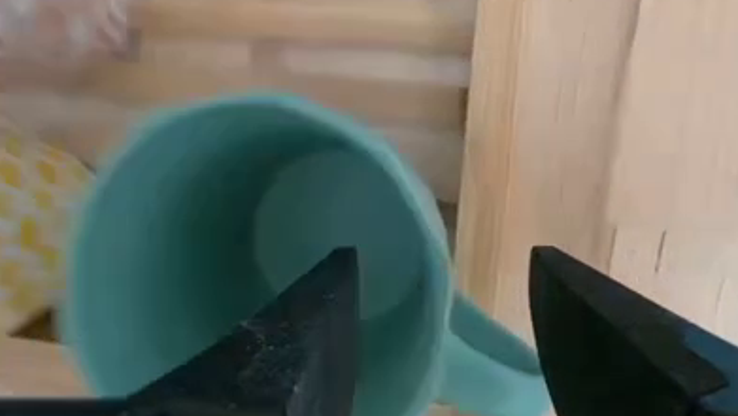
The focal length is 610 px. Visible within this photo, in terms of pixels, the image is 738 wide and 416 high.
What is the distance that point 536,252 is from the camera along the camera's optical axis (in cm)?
10.6

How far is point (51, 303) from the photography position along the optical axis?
0.730 feet

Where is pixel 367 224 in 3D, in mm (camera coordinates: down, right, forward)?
(5, 0, 220)

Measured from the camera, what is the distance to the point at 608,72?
208 millimetres

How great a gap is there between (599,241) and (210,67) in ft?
0.517

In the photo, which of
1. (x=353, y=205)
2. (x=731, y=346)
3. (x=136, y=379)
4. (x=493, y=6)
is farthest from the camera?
(x=353, y=205)

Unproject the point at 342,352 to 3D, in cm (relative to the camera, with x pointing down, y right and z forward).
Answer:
(2.0, -0.4, 8.8)

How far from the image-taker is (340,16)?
22.2 centimetres

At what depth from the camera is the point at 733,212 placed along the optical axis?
20.6cm

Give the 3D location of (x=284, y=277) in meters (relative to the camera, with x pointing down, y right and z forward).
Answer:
(0.025, -0.030, 0.226)

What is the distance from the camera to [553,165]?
0.705ft

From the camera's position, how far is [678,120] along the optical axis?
0.206 m

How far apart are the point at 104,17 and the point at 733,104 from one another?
0.225m

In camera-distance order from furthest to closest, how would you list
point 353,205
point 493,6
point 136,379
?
point 353,205
point 493,6
point 136,379

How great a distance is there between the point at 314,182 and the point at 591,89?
103 millimetres

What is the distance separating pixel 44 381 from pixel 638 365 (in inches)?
8.76

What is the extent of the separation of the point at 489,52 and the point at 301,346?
15.2 centimetres

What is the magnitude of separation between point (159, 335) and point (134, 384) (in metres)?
0.016

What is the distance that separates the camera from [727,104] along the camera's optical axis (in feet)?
0.664

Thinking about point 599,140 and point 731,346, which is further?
point 599,140

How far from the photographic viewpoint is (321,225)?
0.223 metres

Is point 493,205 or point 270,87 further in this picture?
point 270,87

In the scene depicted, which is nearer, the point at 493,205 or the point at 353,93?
the point at 493,205
